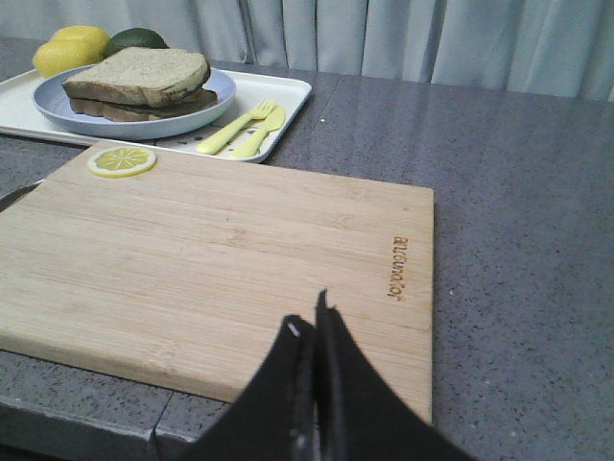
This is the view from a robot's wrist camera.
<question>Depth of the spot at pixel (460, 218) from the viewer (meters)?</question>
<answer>0.415m</answer>
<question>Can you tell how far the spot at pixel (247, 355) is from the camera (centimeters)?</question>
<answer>26.0cm</answer>
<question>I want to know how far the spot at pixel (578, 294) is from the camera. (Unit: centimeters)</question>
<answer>33.9cm</answer>
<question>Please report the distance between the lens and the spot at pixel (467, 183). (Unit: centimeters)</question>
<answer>47.0cm</answer>
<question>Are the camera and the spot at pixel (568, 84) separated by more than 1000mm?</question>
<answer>nope</answer>
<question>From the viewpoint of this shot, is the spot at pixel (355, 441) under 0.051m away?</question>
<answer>nope</answer>
